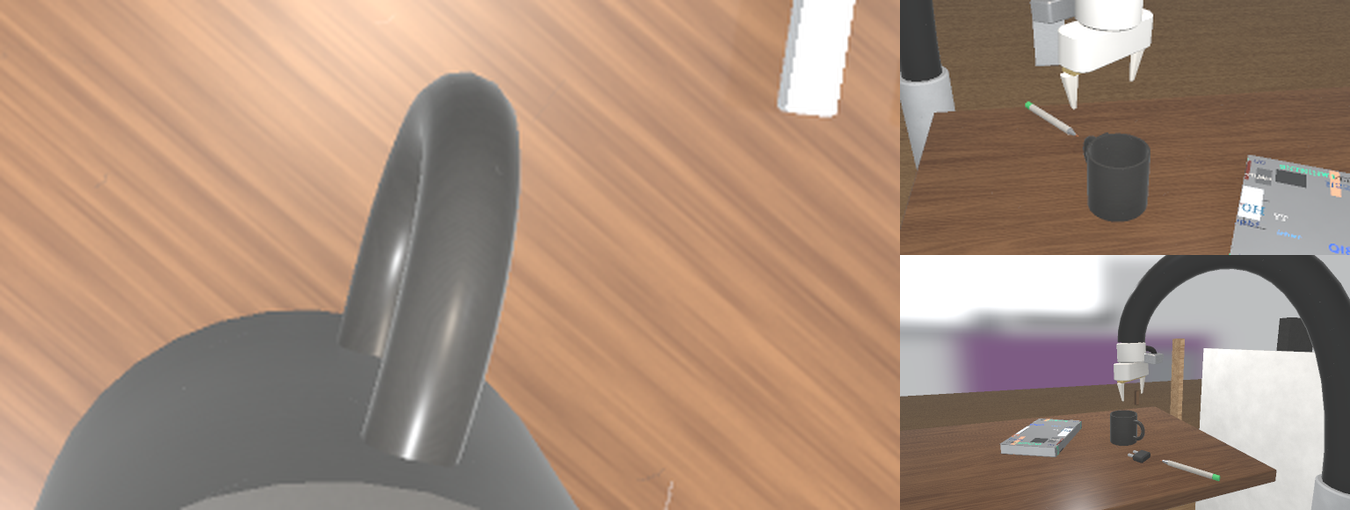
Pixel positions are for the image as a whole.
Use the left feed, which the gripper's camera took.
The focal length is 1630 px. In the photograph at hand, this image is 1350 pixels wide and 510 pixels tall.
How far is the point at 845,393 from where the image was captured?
236 mm

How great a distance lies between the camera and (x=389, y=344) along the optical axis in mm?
159

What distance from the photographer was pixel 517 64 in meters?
0.22

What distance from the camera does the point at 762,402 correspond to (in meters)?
0.23

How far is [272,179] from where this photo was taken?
0.22 m

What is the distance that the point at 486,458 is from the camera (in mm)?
172
